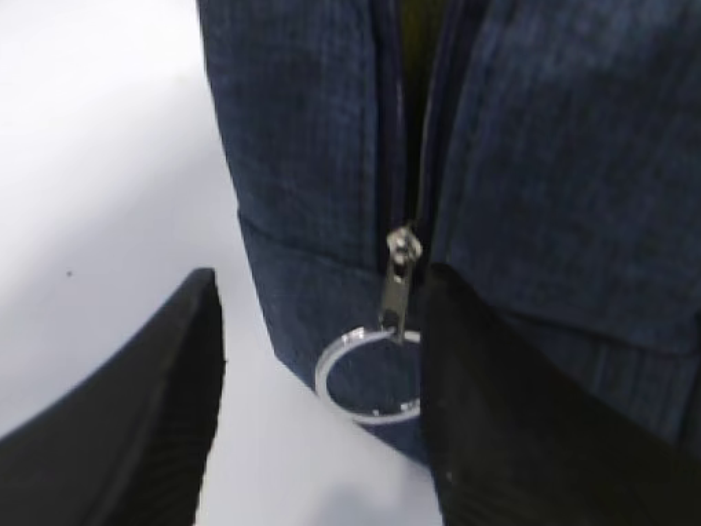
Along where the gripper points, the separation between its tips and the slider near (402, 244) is 2.0 centimetres.
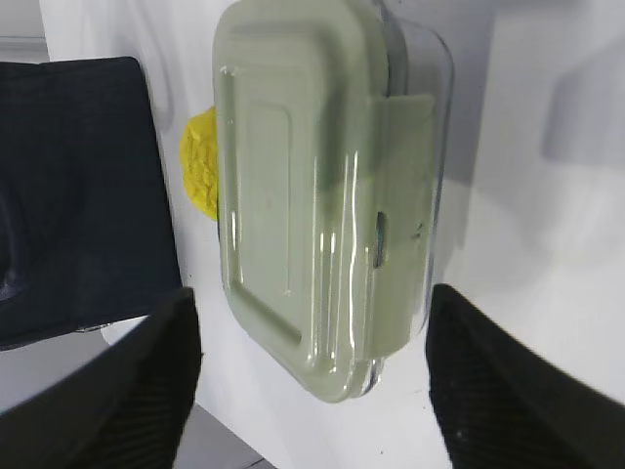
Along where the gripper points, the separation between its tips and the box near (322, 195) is 4.0 centimetres.
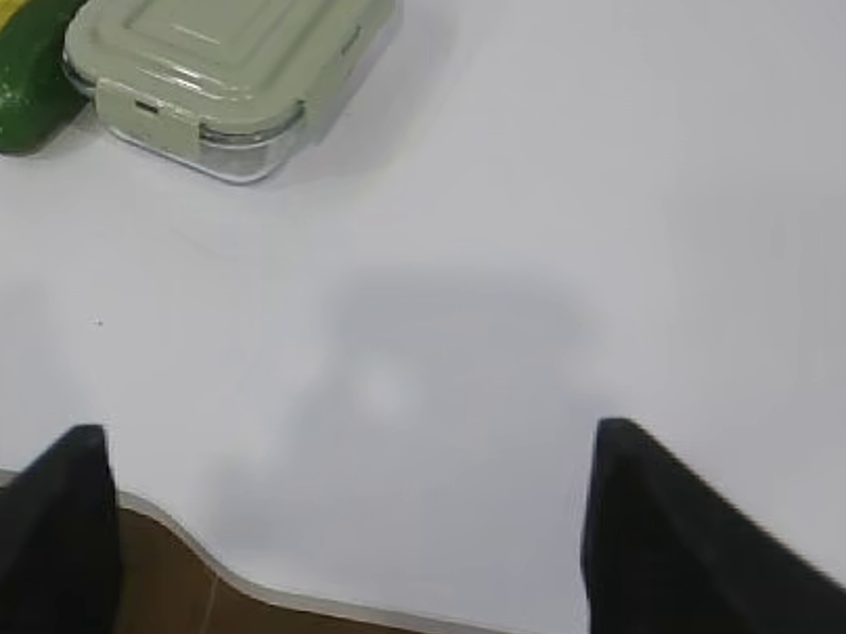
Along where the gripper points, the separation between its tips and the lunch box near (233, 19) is 31.8 centimetres.
